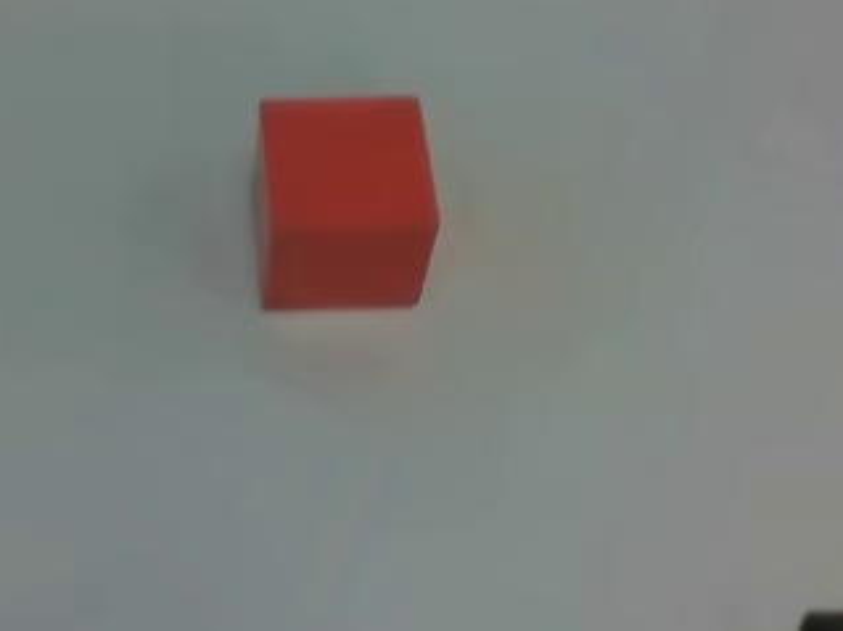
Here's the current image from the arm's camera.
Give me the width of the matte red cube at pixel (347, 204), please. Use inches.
1.6 inches
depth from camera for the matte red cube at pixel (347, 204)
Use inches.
14.6 inches
